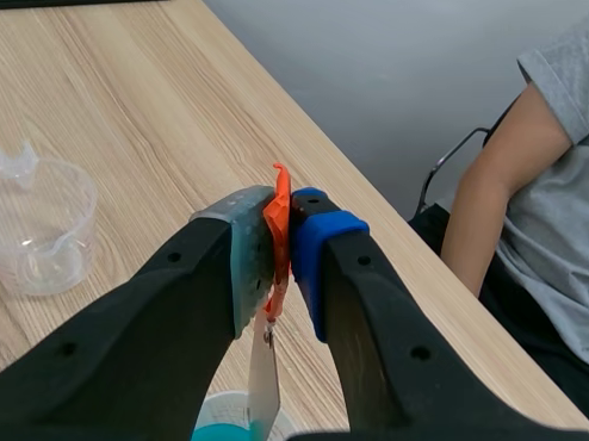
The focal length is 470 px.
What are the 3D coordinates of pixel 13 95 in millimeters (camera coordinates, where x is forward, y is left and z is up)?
(539, 317, 141)

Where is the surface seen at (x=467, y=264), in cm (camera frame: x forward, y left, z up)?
(67.8, -25.6, -6.4)

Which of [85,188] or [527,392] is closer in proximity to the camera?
[85,188]

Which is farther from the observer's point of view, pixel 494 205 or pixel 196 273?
pixel 494 205

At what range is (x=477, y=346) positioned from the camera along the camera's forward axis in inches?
19.14

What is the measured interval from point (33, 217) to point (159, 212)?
111 mm

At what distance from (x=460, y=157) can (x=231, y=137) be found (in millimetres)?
602

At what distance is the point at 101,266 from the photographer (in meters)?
0.442

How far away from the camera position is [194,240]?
0.095 meters

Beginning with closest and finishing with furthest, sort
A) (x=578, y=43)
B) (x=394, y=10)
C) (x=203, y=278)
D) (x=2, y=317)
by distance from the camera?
(x=203, y=278) → (x=2, y=317) → (x=578, y=43) → (x=394, y=10)

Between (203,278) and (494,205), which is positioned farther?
(494,205)

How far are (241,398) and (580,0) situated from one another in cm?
85.7

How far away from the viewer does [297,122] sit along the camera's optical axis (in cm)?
63.0

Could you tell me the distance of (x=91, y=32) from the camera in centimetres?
63.7

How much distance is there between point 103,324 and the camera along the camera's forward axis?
0.071 metres

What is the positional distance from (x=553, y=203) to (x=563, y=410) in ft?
1.049

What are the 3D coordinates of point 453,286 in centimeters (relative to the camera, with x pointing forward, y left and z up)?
(52.5, -18.1, -7.5)

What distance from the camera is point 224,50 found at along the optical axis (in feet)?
2.250

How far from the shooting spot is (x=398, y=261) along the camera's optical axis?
528 millimetres

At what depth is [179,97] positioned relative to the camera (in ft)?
1.978

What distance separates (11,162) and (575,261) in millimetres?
706

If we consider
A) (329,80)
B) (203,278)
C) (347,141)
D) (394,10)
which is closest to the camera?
(203,278)

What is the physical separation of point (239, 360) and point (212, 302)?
0.340 metres
